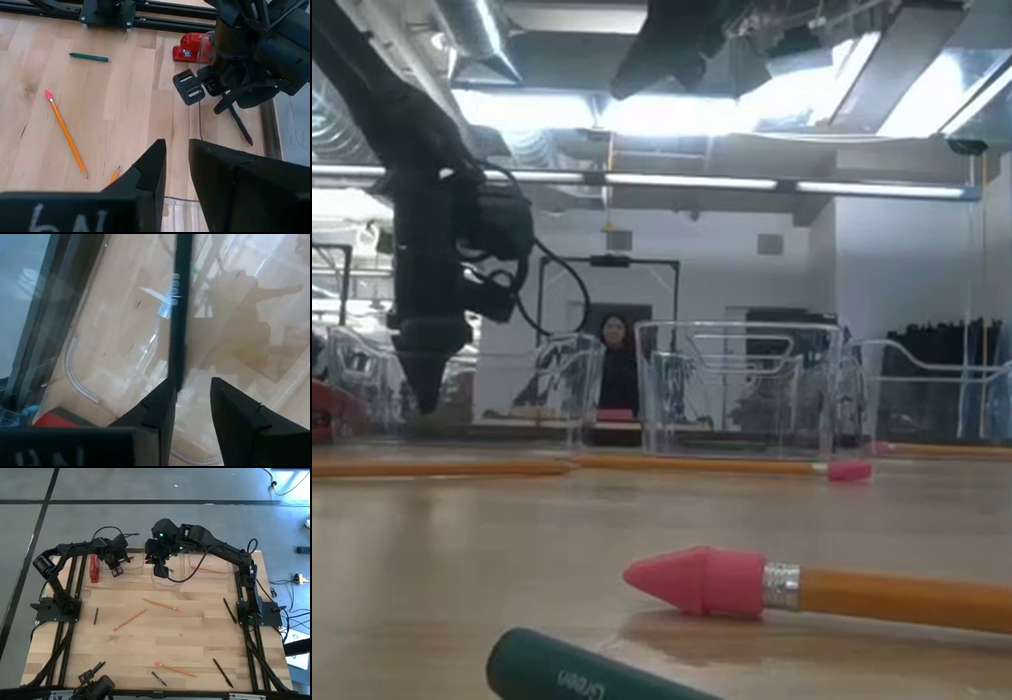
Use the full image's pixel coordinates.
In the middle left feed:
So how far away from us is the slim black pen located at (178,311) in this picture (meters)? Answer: The distance from the camera to the slim black pen located at (178,311) is 0.136 meters.
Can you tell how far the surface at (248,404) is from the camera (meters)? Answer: The surface at (248,404) has a depth from the camera of 0.070 meters.
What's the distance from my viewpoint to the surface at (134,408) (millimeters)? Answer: The estimated depth of the surface at (134,408) from the camera is 71 millimeters.
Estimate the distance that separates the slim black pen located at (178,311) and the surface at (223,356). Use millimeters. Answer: The real-world distance between the slim black pen located at (178,311) and the surface at (223,356) is approximately 42 millimeters.
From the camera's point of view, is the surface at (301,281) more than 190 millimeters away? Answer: no
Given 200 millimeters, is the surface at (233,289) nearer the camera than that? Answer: yes
